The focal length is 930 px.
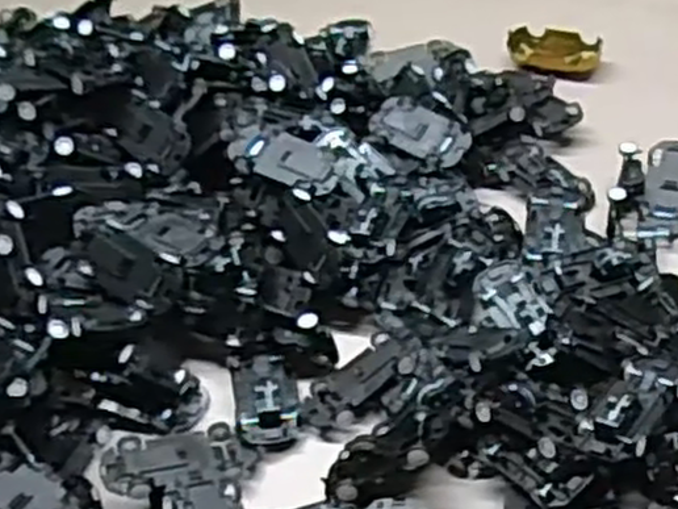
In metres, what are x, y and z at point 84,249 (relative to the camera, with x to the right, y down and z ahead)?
(-0.122, 0.000, 0.534)

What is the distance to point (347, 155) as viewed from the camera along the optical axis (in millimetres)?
554

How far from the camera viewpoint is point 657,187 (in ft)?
1.677

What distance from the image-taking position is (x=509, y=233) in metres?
0.508

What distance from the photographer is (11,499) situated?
0.452 m

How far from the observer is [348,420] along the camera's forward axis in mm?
460

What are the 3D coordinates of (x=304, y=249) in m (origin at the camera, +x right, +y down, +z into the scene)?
(-0.014, -0.002, 0.516)

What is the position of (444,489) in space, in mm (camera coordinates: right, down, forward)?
(49, 109, 428)

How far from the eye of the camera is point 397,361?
0.465 m

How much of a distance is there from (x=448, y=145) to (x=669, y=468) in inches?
9.83

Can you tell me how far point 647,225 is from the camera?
50.4cm

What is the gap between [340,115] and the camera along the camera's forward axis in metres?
0.602

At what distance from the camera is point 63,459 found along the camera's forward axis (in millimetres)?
489
